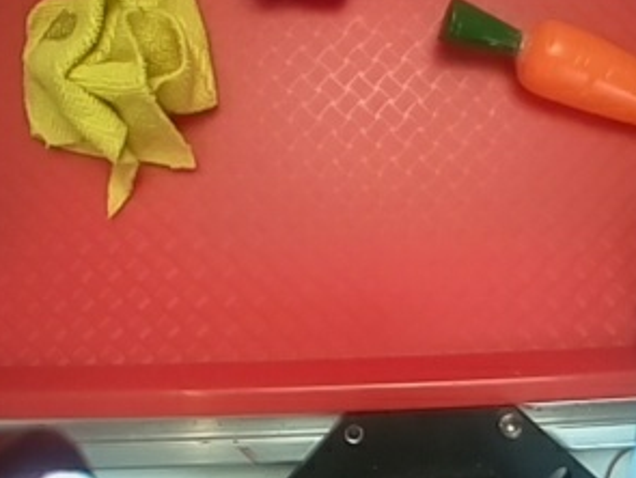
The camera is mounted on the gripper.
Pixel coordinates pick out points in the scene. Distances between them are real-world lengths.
Based on this photo, what's the distance between the point at (x=39, y=319) and the point at (x=499, y=395)?
Answer:
approximately 197 millimeters
i need the depth for the point at (x=173, y=263)
Answer:
approximately 309 millimeters
Depth reading at the point at (x=453, y=203)?
Answer:
approximately 302 millimeters
Tell me the distance from the viewpoint to the point at (x=162, y=280).
Answer:
approximately 310 millimeters
Determine whether the point at (x=371, y=115) is located at a distance greater than 660 millimeters from the camera. Return a boolean.
Answer:
false
How far apart are the point at (x=371, y=115) and the point at (x=162, y=280) in real space, point to point?
Answer:
approximately 114 millimeters
